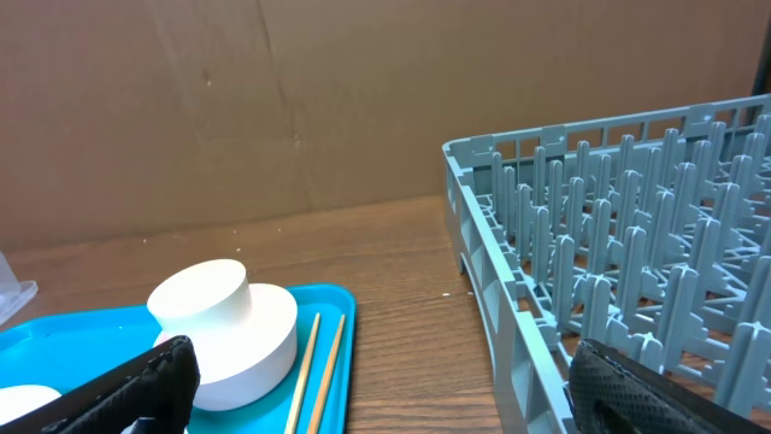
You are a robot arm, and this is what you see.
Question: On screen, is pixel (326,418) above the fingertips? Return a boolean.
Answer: False.

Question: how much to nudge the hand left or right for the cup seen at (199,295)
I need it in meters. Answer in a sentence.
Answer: The lateral move that lines the hand up with the cup seen at (199,295) is 0.143 m to the left.

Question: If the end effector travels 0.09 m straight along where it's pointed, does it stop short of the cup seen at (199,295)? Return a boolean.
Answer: true

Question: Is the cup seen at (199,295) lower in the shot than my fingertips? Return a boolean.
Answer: False.

